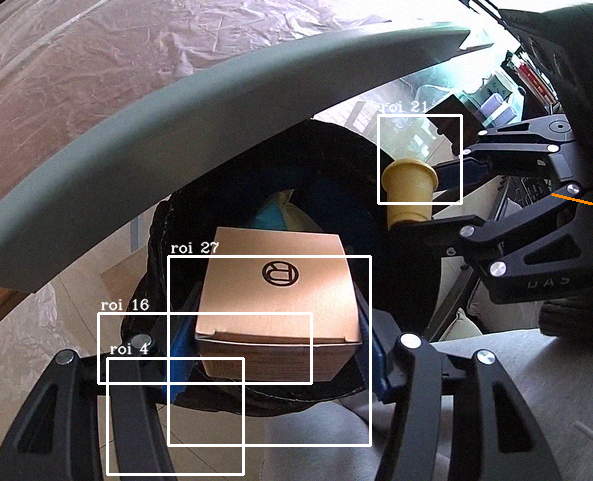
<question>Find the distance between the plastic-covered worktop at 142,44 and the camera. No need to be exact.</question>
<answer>3 in</answer>
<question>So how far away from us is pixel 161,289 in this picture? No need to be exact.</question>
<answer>7 in</answer>
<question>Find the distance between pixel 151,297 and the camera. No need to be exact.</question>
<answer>7 in</answer>
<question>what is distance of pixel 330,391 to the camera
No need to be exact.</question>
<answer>6 in</answer>
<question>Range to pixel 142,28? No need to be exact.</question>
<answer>3 in</answer>
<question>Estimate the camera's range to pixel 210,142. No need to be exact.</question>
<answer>3 in</answer>
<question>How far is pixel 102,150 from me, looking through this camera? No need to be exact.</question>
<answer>2 in</answer>
